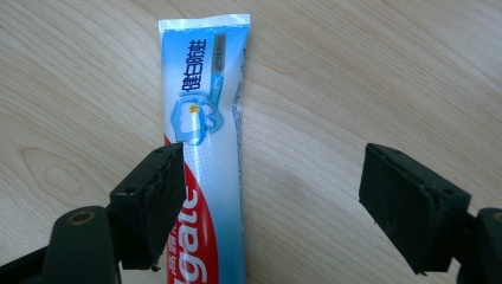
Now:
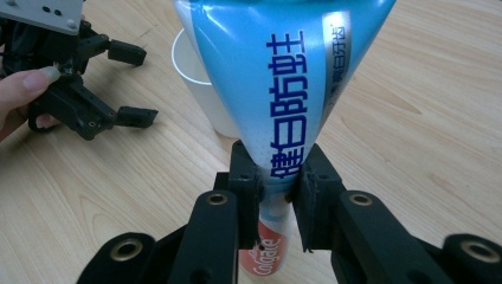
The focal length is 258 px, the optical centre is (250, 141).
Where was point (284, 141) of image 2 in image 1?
moved
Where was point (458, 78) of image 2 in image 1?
out of view
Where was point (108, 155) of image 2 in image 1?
out of view
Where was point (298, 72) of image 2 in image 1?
moved
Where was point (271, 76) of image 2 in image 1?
moved
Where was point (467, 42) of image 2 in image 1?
out of view
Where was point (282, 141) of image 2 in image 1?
moved
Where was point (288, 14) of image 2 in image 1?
moved
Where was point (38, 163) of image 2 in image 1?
out of view
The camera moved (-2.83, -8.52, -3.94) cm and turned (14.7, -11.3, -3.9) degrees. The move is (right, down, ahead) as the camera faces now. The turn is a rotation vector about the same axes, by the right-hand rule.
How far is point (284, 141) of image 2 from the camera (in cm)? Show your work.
In image 1: it moved, so can't triangulate
Estimated depth ≈ 7.4 cm
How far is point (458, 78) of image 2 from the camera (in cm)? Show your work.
In image 1: out of view, so can't triangulate
Estimated depth ≈ 26.0 cm
